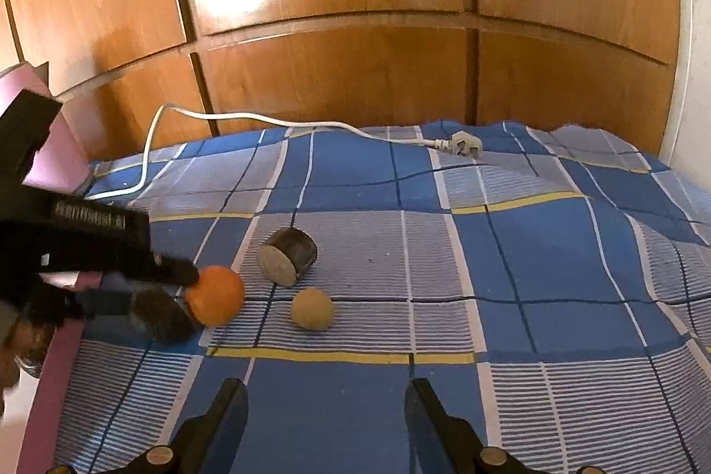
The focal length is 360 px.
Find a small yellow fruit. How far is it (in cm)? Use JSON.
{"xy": [311, 306], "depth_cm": 21.2}
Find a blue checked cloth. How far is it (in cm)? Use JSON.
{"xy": [578, 301], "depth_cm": 20.9}
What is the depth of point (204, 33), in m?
0.40
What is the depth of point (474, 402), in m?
0.17
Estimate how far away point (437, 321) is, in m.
0.21
